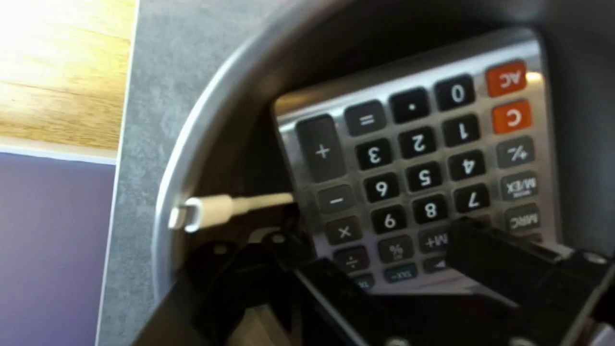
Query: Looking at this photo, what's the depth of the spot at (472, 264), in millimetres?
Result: 137
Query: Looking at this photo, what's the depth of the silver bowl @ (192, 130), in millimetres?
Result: 102
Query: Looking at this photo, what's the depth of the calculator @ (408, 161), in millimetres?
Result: 132
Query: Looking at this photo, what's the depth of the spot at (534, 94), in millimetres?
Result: 126
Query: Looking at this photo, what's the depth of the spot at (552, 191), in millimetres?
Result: 138
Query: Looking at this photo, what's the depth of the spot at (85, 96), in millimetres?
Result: 760
